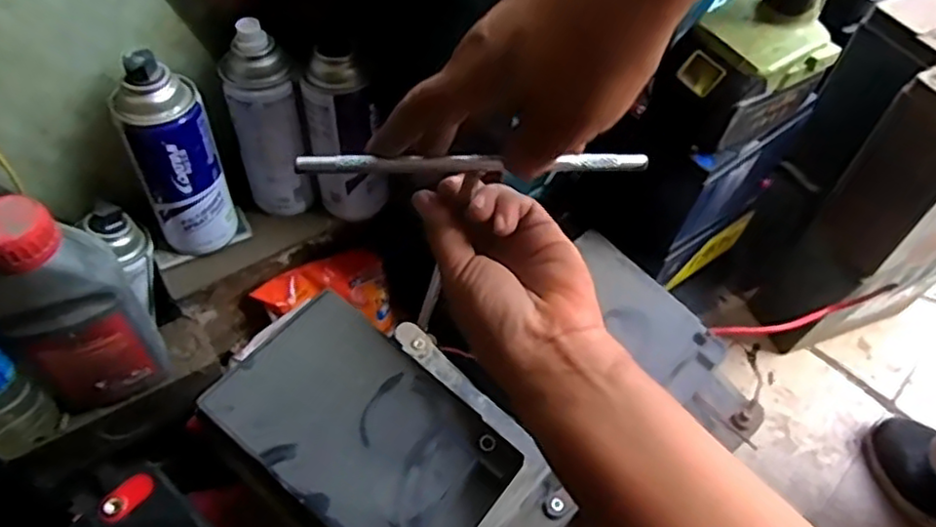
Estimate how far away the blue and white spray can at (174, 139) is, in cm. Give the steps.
Edges: (132, 50), (218, 249)
True span ≈ 16.2 cm
Span in the image = √((218 − 132)² + (249 − 50)²) = 217 px
Focal length ≈ 670 px
Distance = focal length × true span / span in the image = 670 × 16.2 / 217 = 50.0 cm
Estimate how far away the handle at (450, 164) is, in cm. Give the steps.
Edges: (293, 164), (647, 164)
True span ≈ 18.0 cm
Span in the image = 647 − 293 = 354 px
Distance = focal length × true span / span in the image = 670 × 18.0 / 354 = 34.1 cm
